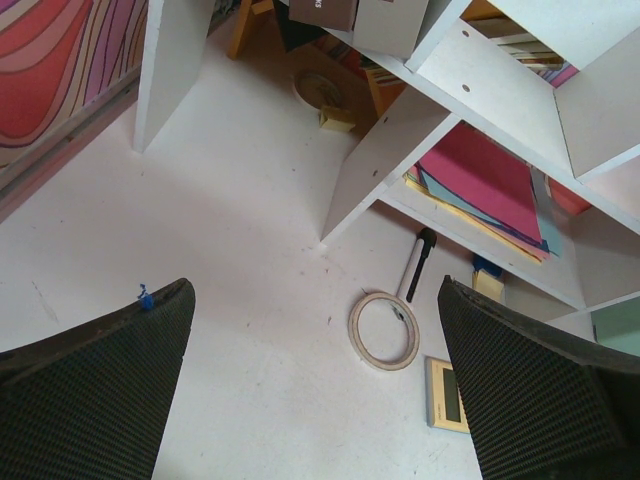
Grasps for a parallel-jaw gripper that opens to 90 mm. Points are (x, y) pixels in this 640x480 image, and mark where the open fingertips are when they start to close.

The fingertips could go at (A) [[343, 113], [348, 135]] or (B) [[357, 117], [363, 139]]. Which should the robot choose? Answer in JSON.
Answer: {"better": "A", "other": "misses"}

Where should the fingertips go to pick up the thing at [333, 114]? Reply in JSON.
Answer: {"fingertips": [[310, 114], [358, 126]]}

